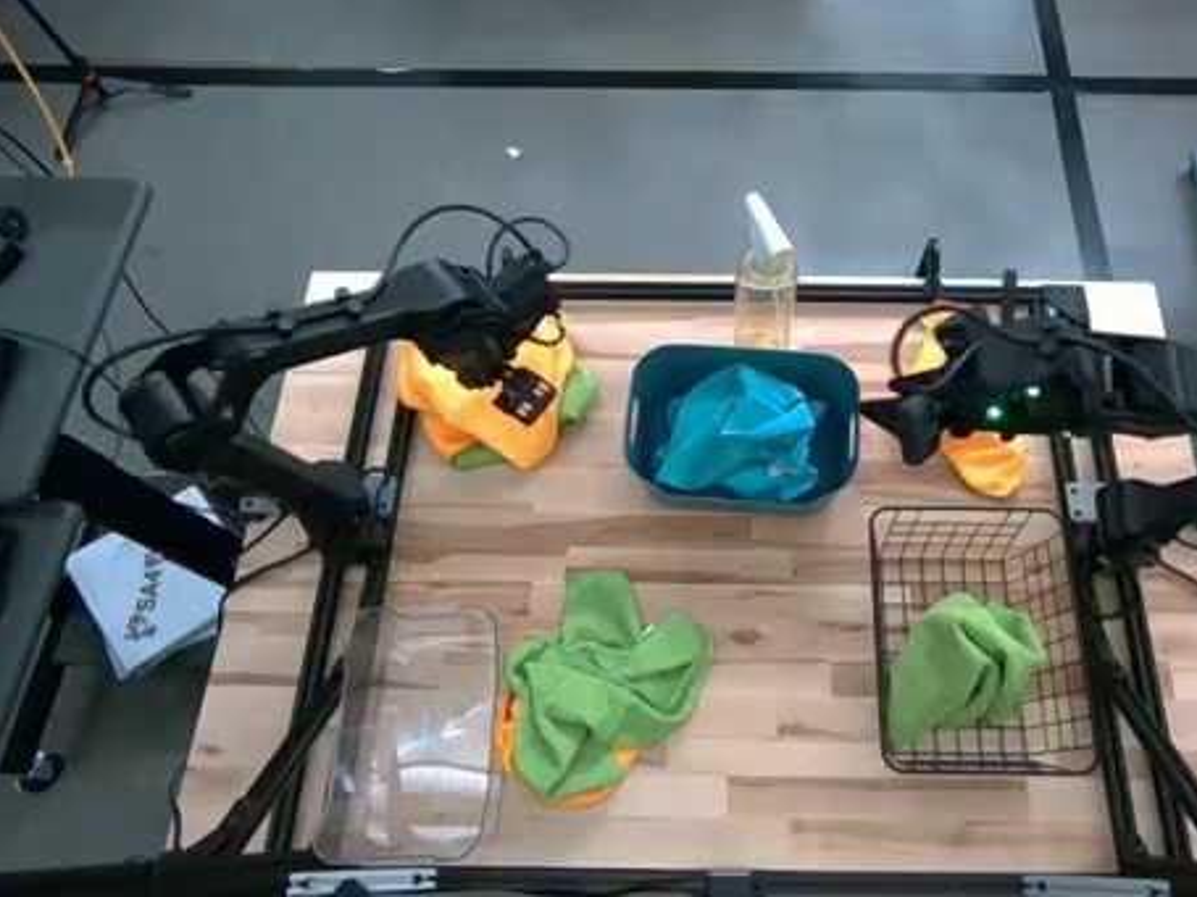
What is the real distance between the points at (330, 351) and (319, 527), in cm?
25.5
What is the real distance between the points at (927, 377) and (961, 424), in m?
0.085
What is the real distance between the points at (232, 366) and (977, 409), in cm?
62.1
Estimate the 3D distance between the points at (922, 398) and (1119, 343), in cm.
16.1
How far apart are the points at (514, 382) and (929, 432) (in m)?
0.488
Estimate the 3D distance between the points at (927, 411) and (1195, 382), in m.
0.202
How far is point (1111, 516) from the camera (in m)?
0.912
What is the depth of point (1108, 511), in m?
0.916
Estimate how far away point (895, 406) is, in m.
0.707
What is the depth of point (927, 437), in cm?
70.8
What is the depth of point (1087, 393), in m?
0.649
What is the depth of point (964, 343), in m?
0.698
